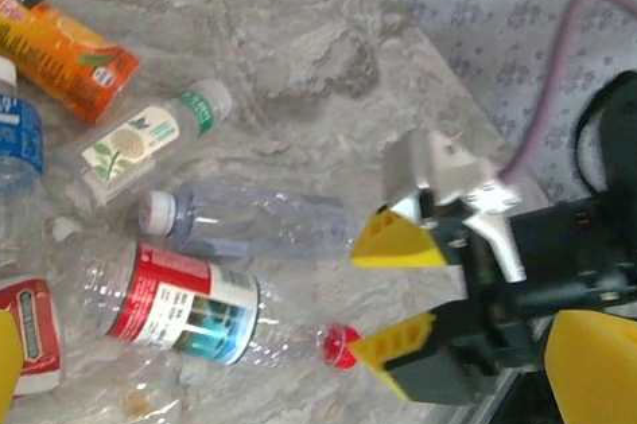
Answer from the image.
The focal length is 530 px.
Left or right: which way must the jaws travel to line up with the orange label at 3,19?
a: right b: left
b
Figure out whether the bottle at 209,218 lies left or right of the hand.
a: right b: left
b
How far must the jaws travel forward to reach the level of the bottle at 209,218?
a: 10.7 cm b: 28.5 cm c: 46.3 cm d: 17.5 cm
b
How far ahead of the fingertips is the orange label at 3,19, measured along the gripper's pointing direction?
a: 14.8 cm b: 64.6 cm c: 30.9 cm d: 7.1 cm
c
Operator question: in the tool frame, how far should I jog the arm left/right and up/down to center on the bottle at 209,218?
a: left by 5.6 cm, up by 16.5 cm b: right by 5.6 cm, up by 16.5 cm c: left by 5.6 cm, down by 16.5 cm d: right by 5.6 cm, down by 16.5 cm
c
